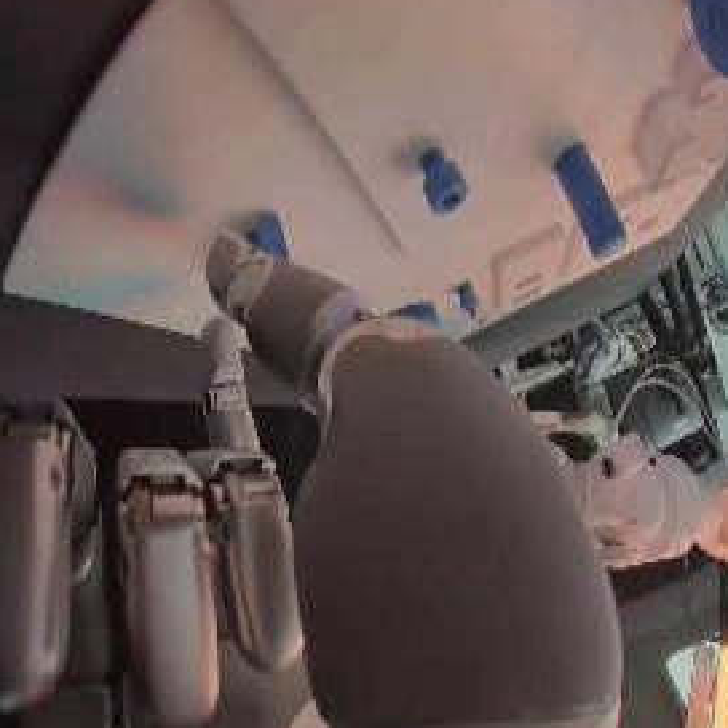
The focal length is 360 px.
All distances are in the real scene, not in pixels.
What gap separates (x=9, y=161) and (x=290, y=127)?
0.09 m

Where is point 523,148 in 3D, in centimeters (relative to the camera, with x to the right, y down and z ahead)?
(6.4, -6.9, 12.9)

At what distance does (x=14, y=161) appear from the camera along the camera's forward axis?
6.5 centimetres

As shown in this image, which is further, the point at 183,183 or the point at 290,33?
the point at 183,183

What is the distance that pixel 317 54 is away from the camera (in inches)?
2.83

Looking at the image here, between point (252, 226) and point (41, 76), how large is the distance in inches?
3.35

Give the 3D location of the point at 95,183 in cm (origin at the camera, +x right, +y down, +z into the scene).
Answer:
(-7.7, -4.6, 8.2)

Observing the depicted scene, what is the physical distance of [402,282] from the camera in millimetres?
230

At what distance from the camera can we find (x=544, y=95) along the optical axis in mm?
105

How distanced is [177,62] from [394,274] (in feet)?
0.52

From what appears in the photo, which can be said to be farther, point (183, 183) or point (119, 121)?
point (183, 183)

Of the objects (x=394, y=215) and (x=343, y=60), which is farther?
(x=394, y=215)

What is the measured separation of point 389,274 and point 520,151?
9.8cm

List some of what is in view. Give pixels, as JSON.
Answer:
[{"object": "board", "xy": [424, 17]}]

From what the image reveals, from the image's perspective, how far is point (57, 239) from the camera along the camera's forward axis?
8.9cm

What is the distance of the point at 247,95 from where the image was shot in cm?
8.5

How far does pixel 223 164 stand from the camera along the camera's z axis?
10.1 centimetres

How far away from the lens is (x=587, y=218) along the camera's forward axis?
13.4 cm
